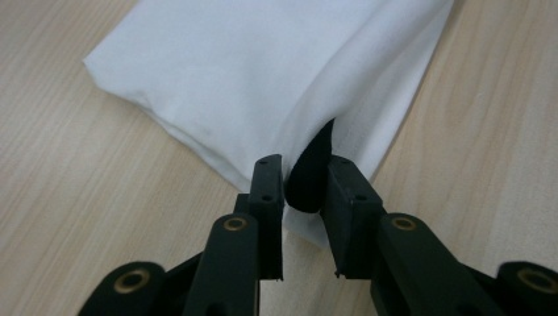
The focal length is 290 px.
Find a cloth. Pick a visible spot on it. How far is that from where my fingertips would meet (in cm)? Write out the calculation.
Where the fingertips would meet: at (303, 177), depth ≈ 11.4 cm
Cloth: at (241, 70), depth ≈ 15.7 cm
Ahead = object depth - fingertip depth = 15.7 - 11.4 = 4.3 cm
Right of the fingertips ≈ -3.0 cm
Down from the fingertips ≈ -5.6 cm
Total distance = sqrt(ahead^2 + right^2 + down^2) = sqrt(4.3^2 + (-3.0)^2 + (-5.6)^2) = 7.7 cm
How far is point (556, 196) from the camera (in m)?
0.105
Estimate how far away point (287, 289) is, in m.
0.116
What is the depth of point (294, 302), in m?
0.113
